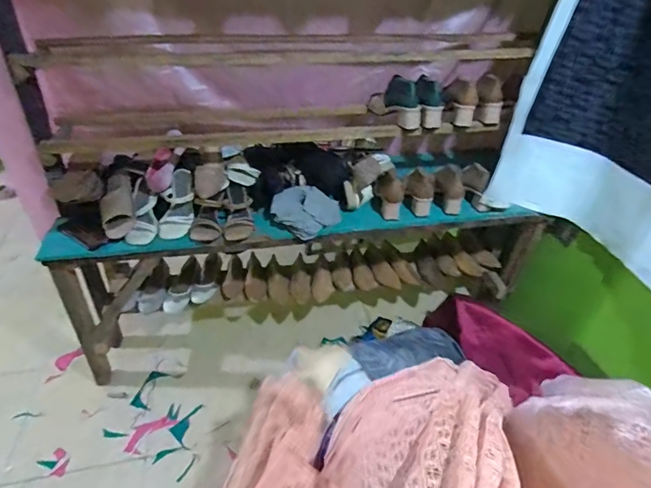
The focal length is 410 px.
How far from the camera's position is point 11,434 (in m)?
1.326

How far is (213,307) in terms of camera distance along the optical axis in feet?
5.768

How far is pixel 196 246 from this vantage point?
44.83 inches

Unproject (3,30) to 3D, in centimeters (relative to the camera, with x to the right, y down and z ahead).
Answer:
(-76.5, -50.8, 97.1)

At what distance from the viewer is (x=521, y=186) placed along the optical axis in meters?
1.267

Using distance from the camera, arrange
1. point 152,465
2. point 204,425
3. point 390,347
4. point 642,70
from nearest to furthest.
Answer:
point 390,347 → point 642,70 → point 152,465 → point 204,425

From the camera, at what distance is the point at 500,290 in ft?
5.567

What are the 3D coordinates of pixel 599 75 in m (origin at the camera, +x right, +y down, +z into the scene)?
(0.799, -0.491, 1.192)

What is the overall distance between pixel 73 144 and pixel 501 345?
1389 mm

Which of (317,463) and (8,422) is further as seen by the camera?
(8,422)

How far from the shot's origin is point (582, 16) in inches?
45.09

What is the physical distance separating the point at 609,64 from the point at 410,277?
94.1cm

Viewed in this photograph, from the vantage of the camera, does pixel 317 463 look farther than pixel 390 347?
No

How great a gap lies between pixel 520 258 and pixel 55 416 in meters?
1.775

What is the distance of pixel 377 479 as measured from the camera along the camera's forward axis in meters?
0.551

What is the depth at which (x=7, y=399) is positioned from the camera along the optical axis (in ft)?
4.639

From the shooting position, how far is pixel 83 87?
1021 millimetres

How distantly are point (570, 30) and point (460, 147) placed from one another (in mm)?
542

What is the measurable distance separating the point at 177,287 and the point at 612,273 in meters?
1.473

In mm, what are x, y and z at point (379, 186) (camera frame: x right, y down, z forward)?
(172, -183, 1311)

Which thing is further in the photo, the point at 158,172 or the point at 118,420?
the point at 118,420

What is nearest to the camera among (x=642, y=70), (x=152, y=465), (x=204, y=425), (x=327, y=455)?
(x=327, y=455)

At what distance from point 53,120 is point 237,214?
0.539 meters
